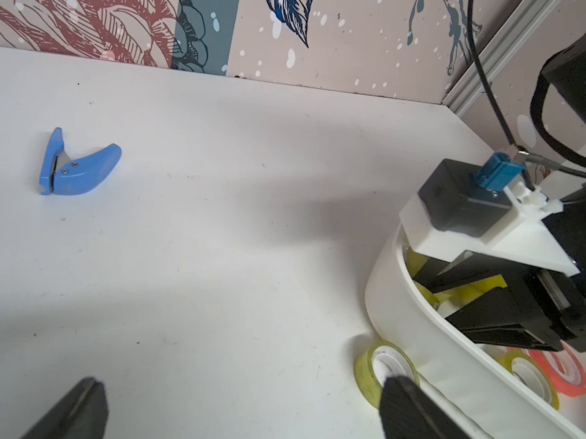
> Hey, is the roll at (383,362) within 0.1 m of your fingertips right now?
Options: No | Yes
No
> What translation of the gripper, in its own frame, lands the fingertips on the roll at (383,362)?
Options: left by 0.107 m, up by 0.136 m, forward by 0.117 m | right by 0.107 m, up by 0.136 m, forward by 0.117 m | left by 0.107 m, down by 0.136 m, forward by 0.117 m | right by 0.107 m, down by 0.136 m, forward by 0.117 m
right by 0.107 m, down by 0.136 m, forward by 0.117 m
